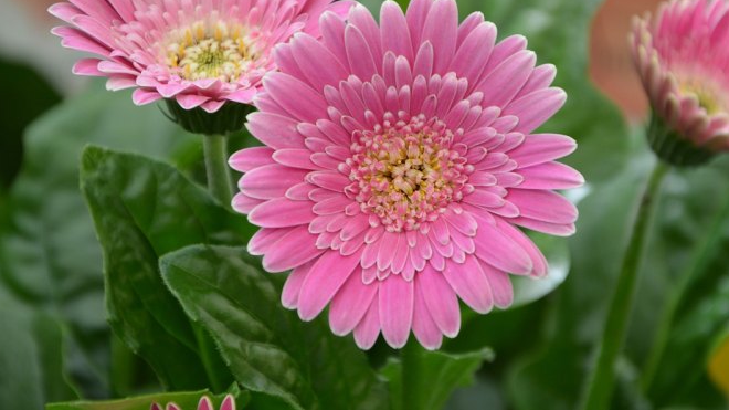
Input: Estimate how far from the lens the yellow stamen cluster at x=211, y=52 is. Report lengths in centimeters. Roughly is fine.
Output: Measured from the camera, the yellow stamen cluster at x=211, y=52 is 51 centimeters away.
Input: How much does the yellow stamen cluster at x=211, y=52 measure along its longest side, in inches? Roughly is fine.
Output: Based on the photo, the length of the yellow stamen cluster at x=211, y=52 is estimated at 1 inch.
